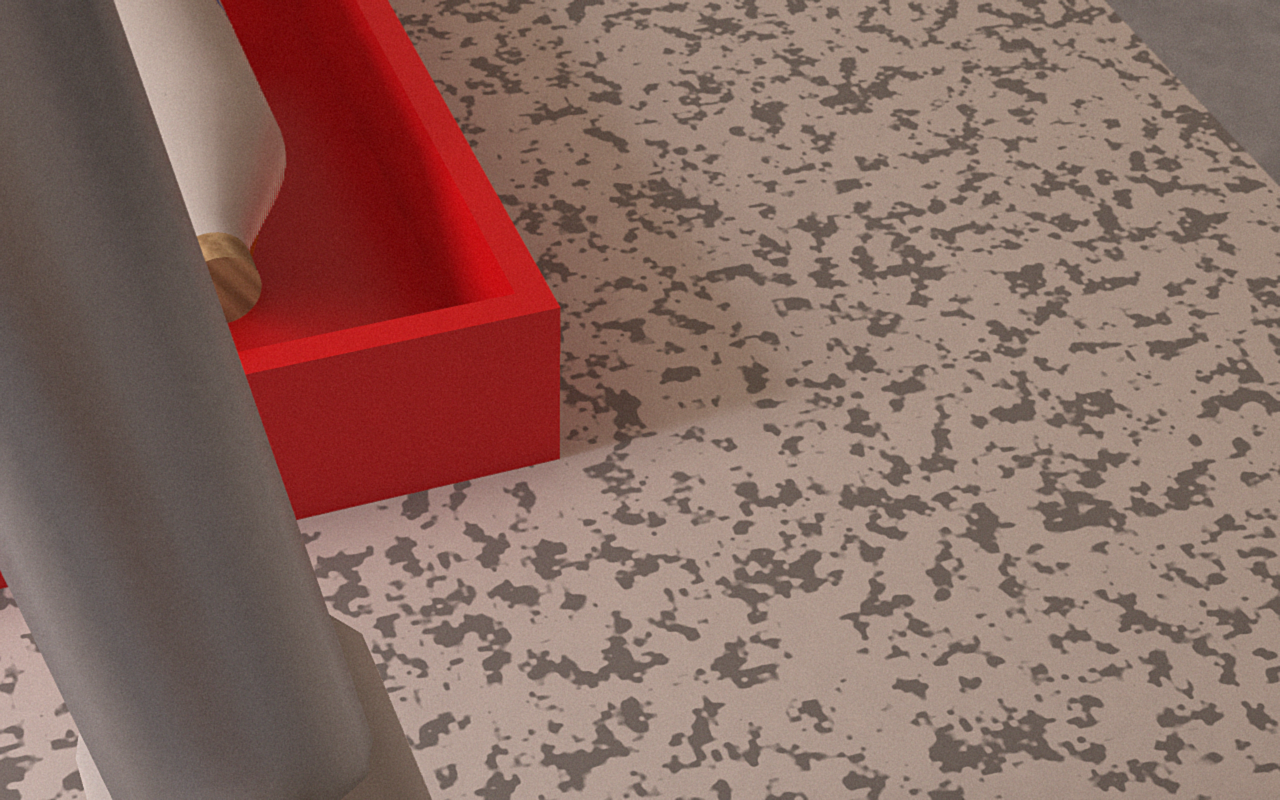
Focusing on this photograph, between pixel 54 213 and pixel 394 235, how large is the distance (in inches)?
22.51

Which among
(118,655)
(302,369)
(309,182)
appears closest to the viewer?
(118,655)

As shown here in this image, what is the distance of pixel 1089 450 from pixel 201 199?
1.166ft

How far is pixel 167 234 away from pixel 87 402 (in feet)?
0.124

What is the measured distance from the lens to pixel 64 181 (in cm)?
45.4

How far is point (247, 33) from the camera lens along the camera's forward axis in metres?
1.146

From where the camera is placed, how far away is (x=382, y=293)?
3.266ft

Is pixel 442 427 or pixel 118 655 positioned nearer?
pixel 118 655

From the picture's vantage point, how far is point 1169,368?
0.976 metres

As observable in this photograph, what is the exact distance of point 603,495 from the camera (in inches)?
35.79

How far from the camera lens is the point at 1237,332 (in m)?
0.995

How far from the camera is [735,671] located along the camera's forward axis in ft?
2.761

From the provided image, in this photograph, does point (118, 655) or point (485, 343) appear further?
point (485, 343)

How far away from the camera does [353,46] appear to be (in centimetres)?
106.1

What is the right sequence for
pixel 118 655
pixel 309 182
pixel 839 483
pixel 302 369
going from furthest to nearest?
pixel 309 182, pixel 839 483, pixel 302 369, pixel 118 655

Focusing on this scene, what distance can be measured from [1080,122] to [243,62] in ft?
1.320

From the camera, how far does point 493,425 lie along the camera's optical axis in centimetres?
90.0

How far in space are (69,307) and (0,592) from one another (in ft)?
1.379

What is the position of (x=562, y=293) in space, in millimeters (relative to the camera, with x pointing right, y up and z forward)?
(-33, 45, 1003)

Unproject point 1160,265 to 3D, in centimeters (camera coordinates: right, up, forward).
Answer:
(22.5, 5.8, 102.9)

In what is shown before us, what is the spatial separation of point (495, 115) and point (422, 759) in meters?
0.390

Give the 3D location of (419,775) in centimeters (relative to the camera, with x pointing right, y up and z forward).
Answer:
(-5.9, -10.0, 63.6)

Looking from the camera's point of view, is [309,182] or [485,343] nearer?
[485,343]
